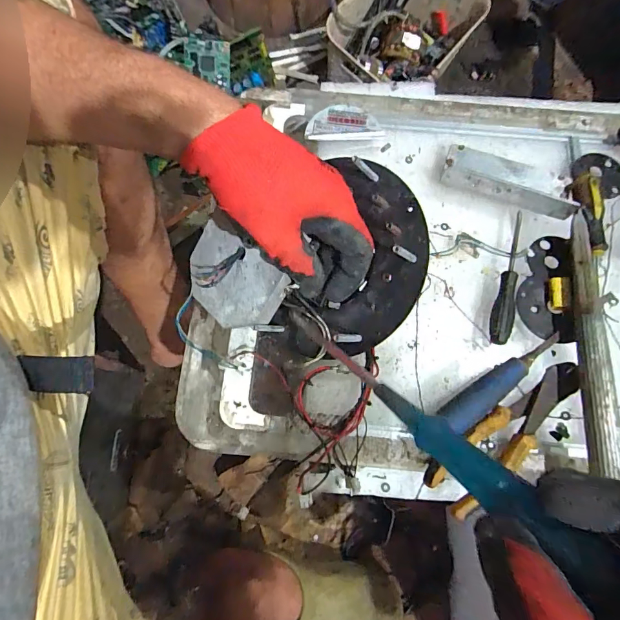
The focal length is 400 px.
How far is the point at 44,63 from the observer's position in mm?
232

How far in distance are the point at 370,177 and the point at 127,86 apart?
0.184 m

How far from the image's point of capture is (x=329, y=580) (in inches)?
20.53

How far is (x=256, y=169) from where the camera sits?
0.809ft

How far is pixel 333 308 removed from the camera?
0.345 metres

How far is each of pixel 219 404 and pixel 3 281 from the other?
0.192 m

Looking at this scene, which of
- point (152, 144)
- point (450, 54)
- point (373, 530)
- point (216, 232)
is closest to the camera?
point (152, 144)

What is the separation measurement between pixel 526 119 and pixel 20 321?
21.22 inches

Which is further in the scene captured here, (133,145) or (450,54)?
(450,54)

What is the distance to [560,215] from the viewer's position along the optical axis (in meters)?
0.419

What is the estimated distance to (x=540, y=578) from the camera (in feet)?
0.477

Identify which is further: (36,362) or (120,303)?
(120,303)

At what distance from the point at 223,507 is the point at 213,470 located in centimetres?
5.5

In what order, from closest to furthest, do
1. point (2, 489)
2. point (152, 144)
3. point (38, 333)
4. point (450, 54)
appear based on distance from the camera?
point (2, 489), point (152, 144), point (38, 333), point (450, 54)

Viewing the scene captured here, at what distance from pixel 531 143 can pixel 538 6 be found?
29.94 inches

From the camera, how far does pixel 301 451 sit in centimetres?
36.6

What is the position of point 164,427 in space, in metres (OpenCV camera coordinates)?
(-0.234, 0.189, 0.650)

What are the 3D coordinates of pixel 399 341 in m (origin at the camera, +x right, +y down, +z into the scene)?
(0.086, 0.030, 0.388)

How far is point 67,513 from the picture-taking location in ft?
0.949

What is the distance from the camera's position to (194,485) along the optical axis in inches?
23.82

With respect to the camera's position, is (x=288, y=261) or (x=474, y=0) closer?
(x=288, y=261)

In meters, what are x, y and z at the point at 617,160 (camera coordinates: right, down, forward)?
(0.336, -0.163, 0.442)

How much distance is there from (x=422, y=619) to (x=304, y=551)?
18.0 cm
